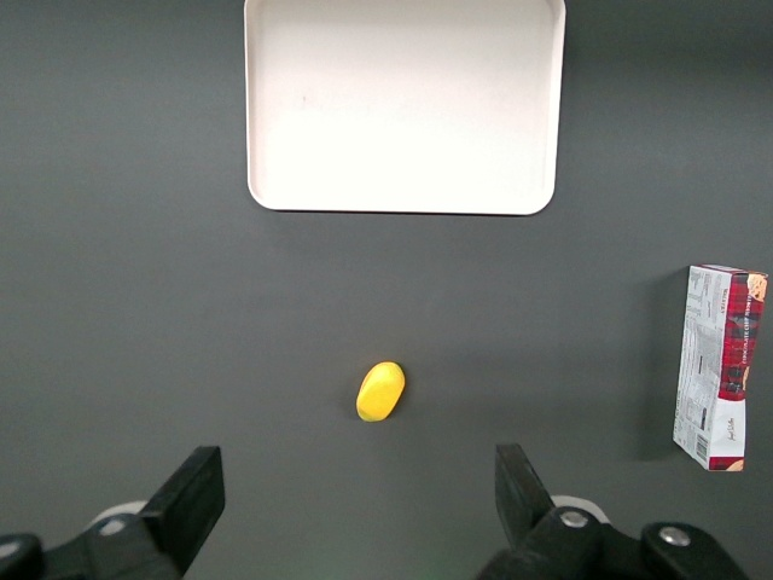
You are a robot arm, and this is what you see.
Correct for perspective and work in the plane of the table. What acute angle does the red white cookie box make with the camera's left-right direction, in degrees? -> about 89 deg
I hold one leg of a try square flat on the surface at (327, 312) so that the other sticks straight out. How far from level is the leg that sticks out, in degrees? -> about 90 deg
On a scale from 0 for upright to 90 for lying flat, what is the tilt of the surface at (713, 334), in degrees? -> about 2 deg
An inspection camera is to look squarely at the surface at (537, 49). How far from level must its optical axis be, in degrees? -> about 90 deg
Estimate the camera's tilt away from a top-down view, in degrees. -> about 9 deg
